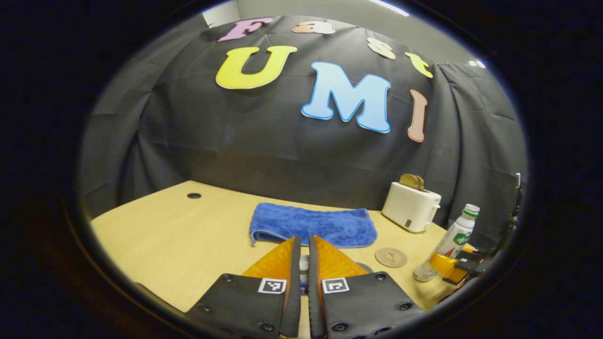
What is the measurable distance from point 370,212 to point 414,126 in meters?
0.595

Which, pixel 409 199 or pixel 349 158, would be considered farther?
pixel 349 158

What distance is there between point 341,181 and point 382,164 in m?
0.232

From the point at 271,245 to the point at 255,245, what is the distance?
40mm

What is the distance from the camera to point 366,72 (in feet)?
1.895

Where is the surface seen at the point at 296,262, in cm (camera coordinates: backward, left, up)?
(-9.0, 0.6, -7.2)

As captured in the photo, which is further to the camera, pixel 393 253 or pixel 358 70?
pixel 358 70

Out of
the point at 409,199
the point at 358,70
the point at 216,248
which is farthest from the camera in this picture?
the point at 358,70

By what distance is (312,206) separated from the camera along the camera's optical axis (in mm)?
694

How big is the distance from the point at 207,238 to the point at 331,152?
1.942 feet

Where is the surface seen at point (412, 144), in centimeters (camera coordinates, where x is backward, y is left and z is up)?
(-66.7, -58.8, 17.9)

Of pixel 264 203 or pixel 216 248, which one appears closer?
pixel 216 248

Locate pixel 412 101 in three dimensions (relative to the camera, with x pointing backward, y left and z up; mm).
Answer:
(-610, -622, 468)

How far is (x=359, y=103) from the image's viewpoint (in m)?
0.611

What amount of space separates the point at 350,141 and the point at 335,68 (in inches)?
17.32

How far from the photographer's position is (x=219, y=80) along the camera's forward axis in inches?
19.94

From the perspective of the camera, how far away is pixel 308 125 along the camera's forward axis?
0.631 m

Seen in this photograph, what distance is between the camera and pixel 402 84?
588 mm

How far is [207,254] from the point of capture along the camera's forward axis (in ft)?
0.738

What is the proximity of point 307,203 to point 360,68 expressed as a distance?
2.781 ft

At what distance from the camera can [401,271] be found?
22.7cm

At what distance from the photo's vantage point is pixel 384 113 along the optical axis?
618mm

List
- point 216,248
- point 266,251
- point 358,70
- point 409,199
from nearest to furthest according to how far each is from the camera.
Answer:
point 216,248 < point 266,251 < point 409,199 < point 358,70
